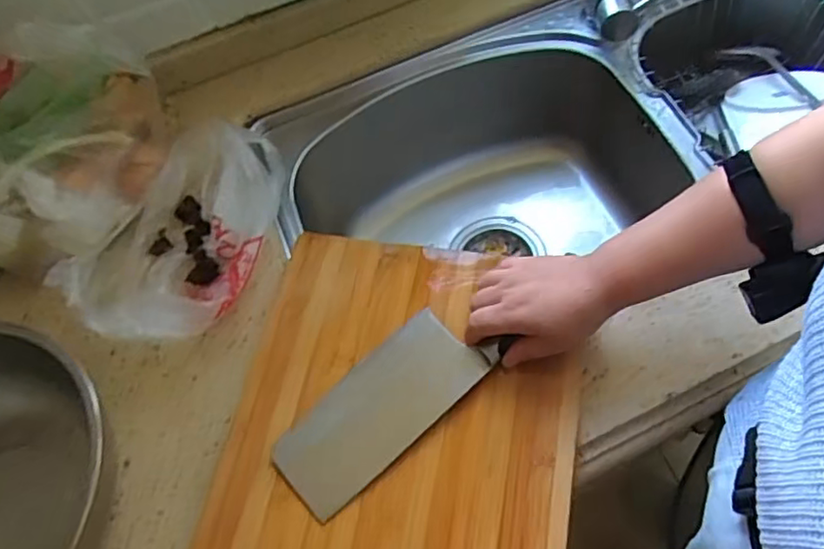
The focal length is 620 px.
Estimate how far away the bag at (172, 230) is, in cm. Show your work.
Opposite edges: (272, 145), (91, 331)
Actual size ≈ 25.0 cm
Apparent size = √((272 - 91)² + (331 - 145)²) = 260 px
Depth = focal length × actual size / apparent size = 620 × 25.0 / 260 = 59.6 cm
